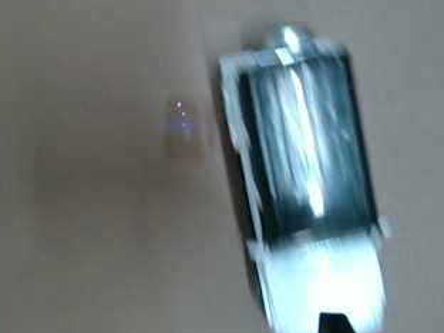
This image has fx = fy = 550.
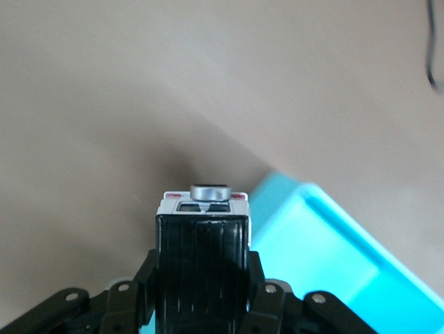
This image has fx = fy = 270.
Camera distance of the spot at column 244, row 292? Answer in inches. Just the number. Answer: 5.1
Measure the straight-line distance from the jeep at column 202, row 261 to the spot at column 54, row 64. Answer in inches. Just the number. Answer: 10.8
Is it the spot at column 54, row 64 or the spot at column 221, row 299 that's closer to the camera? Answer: spot at column 221, row 299
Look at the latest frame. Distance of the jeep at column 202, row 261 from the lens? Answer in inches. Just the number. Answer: 5.0
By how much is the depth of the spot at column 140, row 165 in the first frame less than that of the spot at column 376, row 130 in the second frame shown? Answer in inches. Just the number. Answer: 3.3
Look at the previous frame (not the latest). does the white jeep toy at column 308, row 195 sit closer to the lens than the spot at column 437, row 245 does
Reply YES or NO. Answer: YES
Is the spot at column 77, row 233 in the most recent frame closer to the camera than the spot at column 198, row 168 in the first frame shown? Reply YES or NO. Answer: NO
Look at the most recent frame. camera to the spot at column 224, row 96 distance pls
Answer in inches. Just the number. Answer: 12.1
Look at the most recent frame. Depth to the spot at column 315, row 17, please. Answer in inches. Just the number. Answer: 11.8
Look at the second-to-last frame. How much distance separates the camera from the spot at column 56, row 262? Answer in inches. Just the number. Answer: 10.1
